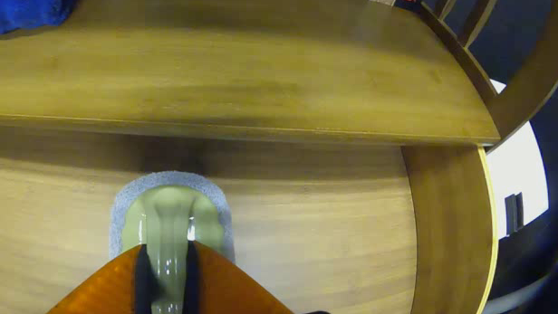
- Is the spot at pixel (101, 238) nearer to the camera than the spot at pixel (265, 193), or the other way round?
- the spot at pixel (101, 238)
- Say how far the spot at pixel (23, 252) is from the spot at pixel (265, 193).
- 223 mm
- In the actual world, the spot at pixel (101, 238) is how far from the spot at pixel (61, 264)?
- 46 mm
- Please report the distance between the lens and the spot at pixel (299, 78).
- 187 mm
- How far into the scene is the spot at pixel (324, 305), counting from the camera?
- 230 mm
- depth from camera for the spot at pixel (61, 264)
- 180 mm
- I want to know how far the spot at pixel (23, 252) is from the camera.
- 171 mm
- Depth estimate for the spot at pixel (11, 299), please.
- 148 mm
